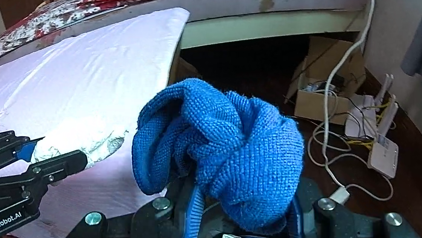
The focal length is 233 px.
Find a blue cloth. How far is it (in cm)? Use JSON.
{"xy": [224, 145], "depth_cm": 9.0}
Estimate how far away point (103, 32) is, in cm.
57.6
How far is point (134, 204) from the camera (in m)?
0.263
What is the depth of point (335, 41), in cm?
91.0
